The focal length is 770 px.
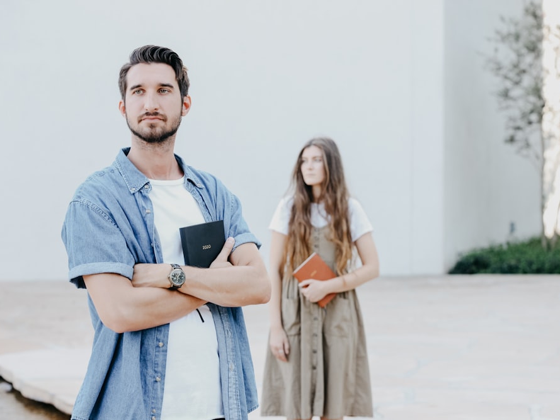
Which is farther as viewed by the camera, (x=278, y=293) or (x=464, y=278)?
(x=464, y=278)

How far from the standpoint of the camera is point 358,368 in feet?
12.3

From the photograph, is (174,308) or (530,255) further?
(530,255)

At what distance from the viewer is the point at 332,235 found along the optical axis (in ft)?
12.5

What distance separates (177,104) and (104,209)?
0.39m

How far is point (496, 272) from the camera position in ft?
40.6

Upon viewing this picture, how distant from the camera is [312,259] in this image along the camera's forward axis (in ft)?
12.0

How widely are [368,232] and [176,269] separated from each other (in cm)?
193

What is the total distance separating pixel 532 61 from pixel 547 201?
16.8ft

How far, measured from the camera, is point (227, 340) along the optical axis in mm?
2113

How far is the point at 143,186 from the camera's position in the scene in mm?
2116

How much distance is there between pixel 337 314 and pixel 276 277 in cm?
35

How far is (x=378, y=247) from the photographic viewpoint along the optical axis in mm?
12170

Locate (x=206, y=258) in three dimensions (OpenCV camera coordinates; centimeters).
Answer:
(-21, 14, 217)

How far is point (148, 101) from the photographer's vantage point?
2114 millimetres

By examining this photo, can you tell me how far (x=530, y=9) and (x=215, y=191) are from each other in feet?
41.9

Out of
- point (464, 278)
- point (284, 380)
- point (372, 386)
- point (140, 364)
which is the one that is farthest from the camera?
point (464, 278)

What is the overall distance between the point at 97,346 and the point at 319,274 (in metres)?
1.81

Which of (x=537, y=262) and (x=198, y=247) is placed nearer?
(x=198, y=247)

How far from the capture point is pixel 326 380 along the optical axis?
366 centimetres

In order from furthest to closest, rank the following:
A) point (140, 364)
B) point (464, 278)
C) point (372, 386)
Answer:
1. point (464, 278)
2. point (372, 386)
3. point (140, 364)

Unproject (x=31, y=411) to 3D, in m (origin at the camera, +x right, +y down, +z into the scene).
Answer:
(-1.54, 1.25, 4.78)

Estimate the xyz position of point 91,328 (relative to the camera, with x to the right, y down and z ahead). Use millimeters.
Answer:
(-1895, 1188, 7750)
